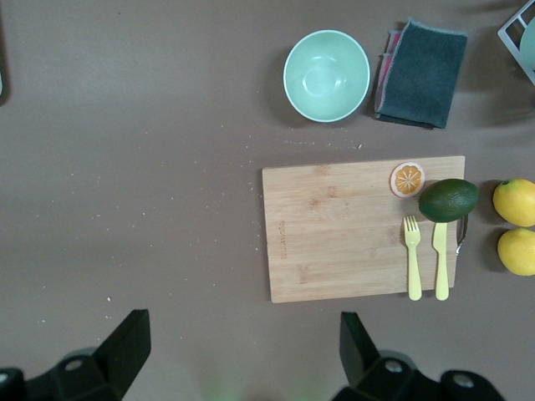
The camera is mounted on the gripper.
What left-right and up-down translation of the end effector aligns it with the orange slice, leaving depth alone? (Unit: meters)
To line the gripper up with the orange slice, it should move 0.234m to the right and 0.057m up.

I need the distance from the fingertips to the yellow fork near (410, 221). (Unit: meters)
The yellow fork near (410, 221) is located 0.442m from the end effector's fingertips.

How far should the end effector advance along its axis to be level with the orange slice? (Unit: meters)
The along-axis distance from the fingertips to the orange slice works out to 0.358m.

What's the lateral misalignment of the cutting board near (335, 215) relative to the jaws? (Unit: meters)
The left/right displacement of the cutting board relative to the tool tip is 0.122m to the right.

What is the forward (approach-axis) distance from the jaw tips to the cutting board? (Unit: meters)
Measured along the approach axis, the fingertips are short of the cutting board by 0.366m.

